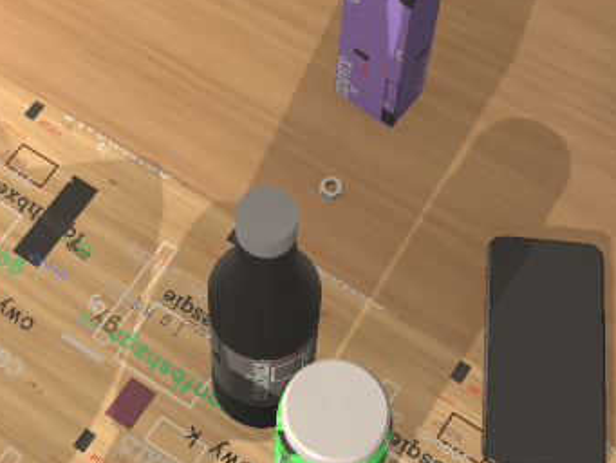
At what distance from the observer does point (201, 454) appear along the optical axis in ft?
3.074

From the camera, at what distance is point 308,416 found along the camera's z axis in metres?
0.816

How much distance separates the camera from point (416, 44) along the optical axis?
3.148 ft

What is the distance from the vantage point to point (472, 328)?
3.210ft

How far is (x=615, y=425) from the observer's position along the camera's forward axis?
956 mm

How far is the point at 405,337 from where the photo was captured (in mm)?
973

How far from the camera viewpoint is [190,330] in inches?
38.16
